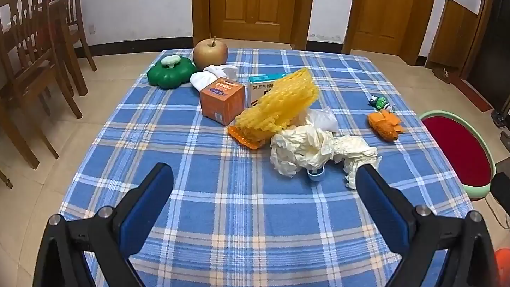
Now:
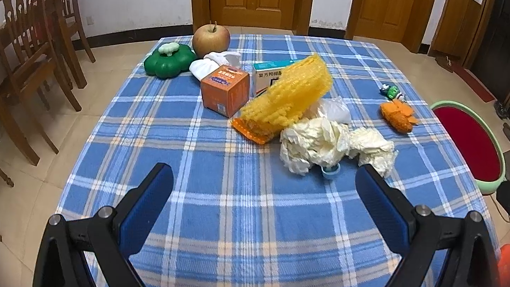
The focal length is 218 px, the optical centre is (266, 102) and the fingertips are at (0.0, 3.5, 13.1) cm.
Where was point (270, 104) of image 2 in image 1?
[260, 112]
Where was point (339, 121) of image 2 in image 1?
[324, 129]
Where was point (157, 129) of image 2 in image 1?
[159, 135]
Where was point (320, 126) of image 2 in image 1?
[305, 132]
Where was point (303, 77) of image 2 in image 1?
[289, 89]
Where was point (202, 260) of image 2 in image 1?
[197, 251]
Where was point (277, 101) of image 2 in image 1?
[267, 110]
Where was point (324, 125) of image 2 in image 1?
[309, 131]
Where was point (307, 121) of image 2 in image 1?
[294, 128]
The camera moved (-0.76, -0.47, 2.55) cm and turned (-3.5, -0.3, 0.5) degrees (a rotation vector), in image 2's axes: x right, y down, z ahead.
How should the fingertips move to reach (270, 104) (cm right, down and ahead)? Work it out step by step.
Same point in image 1: (260, 112)
Lens distortion: small
Without the rotation = (260, 112) rotated by (3.5, 0.3, -0.5) degrees = (261, 99)
Parallax in x = 261 - 270 = -9 px, too small to triangulate
Estimated depth ≈ 20.2 cm
Right of the camera = (x - centre x) * depth / focal length = (270 - 266) * 20.2 / 218 = 0.4 cm
Down from the camera = (y - centre y) * depth / focal length = (104 - 102) * 20.2 / 218 = 0.2 cm
Offset = (right, down, depth) - fingertips = (0.4, 0.2, 20.2) - (0.0, 3.5, 13.1) = (0.4, -3.3, 7.1) cm
Between the fingers? no
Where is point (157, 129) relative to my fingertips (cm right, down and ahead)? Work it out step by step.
Same point in image 1: (159, 135)
Lens distortion: too large to triangulate
Estimated depth ≈ 24.8 cm
Right of the camera ≈ -13.7 cm
Down from the camera ≈ 3.4 cm
Offset = (right, down, depth) - fingertips = (-13.7, 3.4, 24.8) - (0.0, 3.5, 13.1) = (-13.7, -0.1, 11.7) cm
Between the fingers? no
